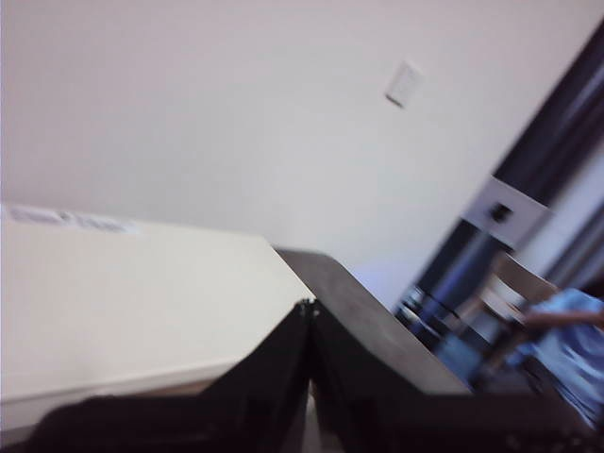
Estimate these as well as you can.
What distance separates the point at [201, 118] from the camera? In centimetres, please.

74.8cm

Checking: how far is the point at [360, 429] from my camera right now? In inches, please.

2.5in

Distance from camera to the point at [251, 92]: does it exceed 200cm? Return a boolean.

false

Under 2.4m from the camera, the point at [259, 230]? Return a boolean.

true

